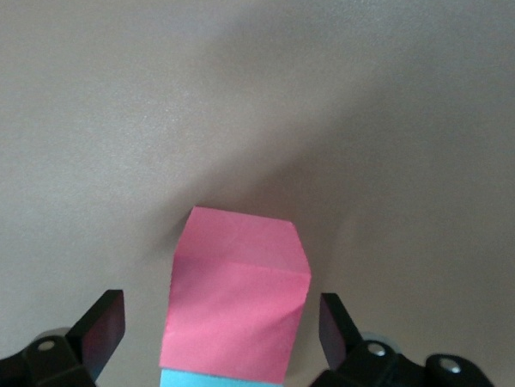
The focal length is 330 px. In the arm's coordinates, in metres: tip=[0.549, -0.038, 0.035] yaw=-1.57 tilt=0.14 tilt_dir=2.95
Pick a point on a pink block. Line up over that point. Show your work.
Pink block: pixel (241, 274)
Where the gripper would land: (222, 310)
Error right in the image ~ 0.011 m
Error up in the image ~ 0.029 m
Image right, in the arm's axes = (cos(yaw), sin(yaw)) = (cos(-1.57), sin(-1.57)) = (0.001, -1.000)
Image up, in the arm's axes = (-sin(yaw), cos(yaw)) = (1.000, 0.001)
Move = error right * image right + error up * image up = 0.011 * (0.001, -1.000) + 0.029 * (1.000, 0.001) = (0.029, -0.011) m
Target = tip + move = (0.549, -0.038) + (0.029, -0.011) = (0.578, -0.049) m
Length of the move = sqrt(0.029**2 + (-0.011)**2) = 0.031 m
Lined up to begin with (within 0.02 m)? 0.031 >= 0.02, so no
